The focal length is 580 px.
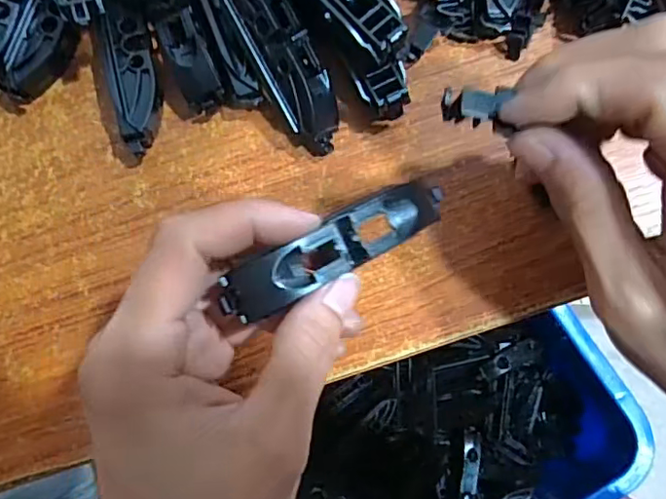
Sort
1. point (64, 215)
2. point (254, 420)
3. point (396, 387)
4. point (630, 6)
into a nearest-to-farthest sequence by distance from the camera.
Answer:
point (254, 420)
point (630, 6)
point (64, 215)
point (396, 387)

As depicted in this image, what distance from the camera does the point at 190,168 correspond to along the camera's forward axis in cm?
23.7

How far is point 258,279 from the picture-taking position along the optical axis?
163mm

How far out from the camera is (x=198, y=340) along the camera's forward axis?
0.17 metres

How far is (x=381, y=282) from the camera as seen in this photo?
22.5 centimetres

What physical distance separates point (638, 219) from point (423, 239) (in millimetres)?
85

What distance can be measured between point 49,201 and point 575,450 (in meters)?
0.50

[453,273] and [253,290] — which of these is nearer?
[253,290]

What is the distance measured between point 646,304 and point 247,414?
10.7cm

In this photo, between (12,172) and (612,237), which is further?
(12,172)

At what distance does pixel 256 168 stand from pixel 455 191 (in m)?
0.08

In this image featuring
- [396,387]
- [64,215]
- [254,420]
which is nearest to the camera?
[254,420]

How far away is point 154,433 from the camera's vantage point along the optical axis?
0.14 metres

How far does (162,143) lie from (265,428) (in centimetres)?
14.0

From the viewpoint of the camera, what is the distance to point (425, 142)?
9.08 inches

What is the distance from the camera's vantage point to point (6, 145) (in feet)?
0.80

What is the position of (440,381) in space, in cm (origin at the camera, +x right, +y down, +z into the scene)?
(9.8, 12.0, 52.6)

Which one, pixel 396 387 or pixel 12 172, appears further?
pixel 396 387

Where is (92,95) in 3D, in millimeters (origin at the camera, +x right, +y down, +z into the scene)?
(-102, -65, 245)

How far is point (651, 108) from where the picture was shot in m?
0.13

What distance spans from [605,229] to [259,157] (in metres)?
0.14

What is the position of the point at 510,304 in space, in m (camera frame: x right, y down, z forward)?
(0.068, 0.021, 0.220)

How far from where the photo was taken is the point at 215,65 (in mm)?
224
